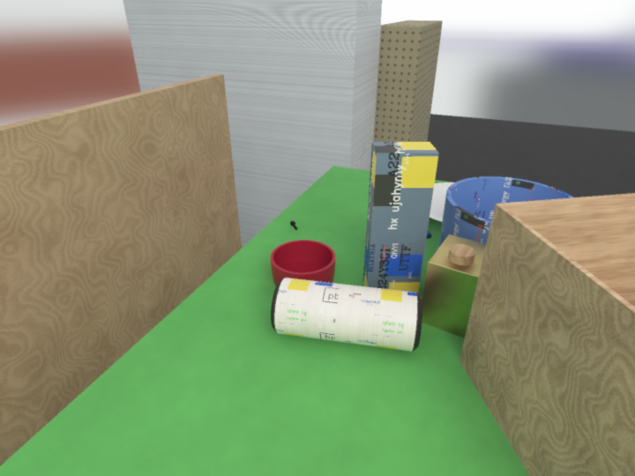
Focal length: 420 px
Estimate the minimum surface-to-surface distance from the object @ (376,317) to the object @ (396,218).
~35 millimeters
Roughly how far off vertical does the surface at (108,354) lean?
~0 deg
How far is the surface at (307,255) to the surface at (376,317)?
~171 millimeters
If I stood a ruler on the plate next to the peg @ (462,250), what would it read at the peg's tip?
~9 millimeters
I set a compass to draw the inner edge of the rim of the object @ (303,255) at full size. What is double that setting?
~67 millimeters
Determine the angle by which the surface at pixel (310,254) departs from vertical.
~4 deg
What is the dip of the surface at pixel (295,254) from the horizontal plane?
~87 deg
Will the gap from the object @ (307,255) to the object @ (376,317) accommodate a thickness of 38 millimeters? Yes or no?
no
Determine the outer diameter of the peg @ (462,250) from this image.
~23 millimeters
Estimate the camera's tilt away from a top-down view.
~60 deg
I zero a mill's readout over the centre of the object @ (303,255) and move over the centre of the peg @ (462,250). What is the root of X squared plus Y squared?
~167 millimeters
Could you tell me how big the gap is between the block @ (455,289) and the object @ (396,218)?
~15 millimeters
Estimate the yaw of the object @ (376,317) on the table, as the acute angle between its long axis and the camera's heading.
~79 deg
